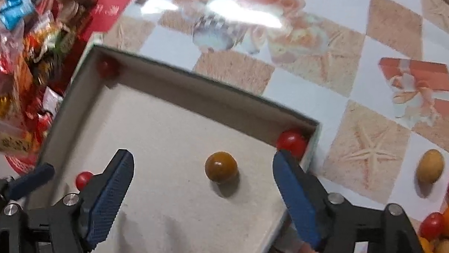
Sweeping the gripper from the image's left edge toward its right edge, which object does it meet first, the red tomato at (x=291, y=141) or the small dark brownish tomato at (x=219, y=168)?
the small dark brownish tomato
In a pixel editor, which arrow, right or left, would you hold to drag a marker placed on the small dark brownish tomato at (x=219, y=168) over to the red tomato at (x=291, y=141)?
right
